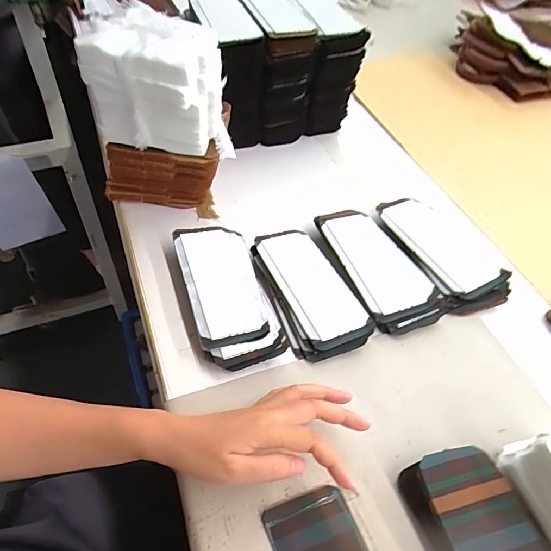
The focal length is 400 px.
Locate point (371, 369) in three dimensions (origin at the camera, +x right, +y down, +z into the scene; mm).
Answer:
(97, 99, 416)

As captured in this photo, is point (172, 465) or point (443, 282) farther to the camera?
point (443, 282)

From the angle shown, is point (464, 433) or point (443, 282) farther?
point (443, 282)

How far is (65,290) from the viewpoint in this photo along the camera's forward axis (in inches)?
45.89

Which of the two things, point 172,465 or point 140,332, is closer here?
point 172,465

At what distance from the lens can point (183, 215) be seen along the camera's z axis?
0.531m

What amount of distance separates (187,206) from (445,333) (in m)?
0.354

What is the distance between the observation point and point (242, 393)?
39.1 centimetres

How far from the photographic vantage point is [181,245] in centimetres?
46.6

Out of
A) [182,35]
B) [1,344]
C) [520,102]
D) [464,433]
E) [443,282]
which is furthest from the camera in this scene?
[1,344]

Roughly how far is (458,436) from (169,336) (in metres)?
0.297

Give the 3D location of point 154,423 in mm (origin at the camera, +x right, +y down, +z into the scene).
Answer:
(-101, 122, 312)

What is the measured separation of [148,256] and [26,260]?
0.824 m

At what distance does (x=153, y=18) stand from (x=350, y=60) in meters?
0.286

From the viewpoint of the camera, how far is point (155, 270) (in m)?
0.466

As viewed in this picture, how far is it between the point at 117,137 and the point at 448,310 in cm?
41.7

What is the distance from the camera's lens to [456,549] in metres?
0.300

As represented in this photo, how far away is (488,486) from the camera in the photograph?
331 mm

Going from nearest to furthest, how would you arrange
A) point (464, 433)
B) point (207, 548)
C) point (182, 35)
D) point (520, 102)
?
point (207, 548)
point (464, 433)
point (182, 35)
point (520, 102)

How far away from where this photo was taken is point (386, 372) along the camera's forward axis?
418 mm

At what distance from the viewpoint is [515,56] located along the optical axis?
32.70 inches

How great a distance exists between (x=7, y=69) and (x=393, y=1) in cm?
89.7

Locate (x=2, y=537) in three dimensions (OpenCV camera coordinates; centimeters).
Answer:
(-27.8, 26.7, 35.8)
